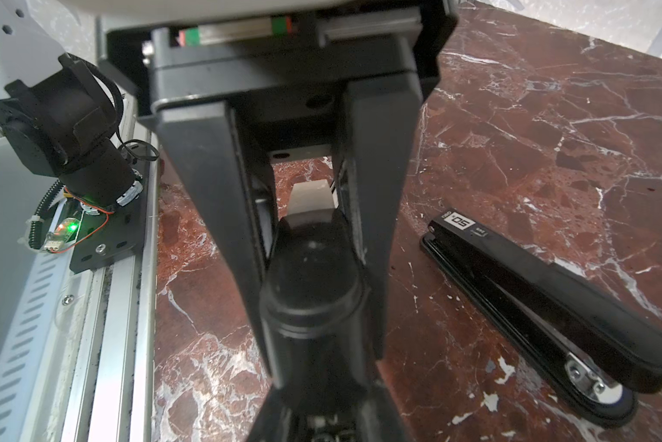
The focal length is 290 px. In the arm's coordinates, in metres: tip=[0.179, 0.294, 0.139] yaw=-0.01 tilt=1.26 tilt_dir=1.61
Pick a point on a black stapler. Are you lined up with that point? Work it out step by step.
Black stapler: pixel (546, 290)
Where the gripper would land if it went straight down: (320, 363)
Error right in the picture: about 0.127 m
Error up in the picture: about 0.055 m
Picture right, in the arm's axes = (cos(yaw), sin(yaw)) = (cos(-0.01), sin(-0.01)) = (1.000, -0.010)
Picture up, in the arm's axes = (-sin(yaw), cos(yaw)) = (0.010, 1.000)
Move = error right * picture right + error up * picture up = 0.127 * (1.000, -0.010) + 0.055 * (0.010, 1.000) = (0.128, 0.054) m
Goal = tip + move = (0.179, 0.294) + (0.128, 0.054) = (0.307, 0.348) m
Distance to move = sqrt(0.128^2 + 0.054^2) = 0.139 m
Lined up (within 0.02 m)? 0.139 >= 0.02, so no
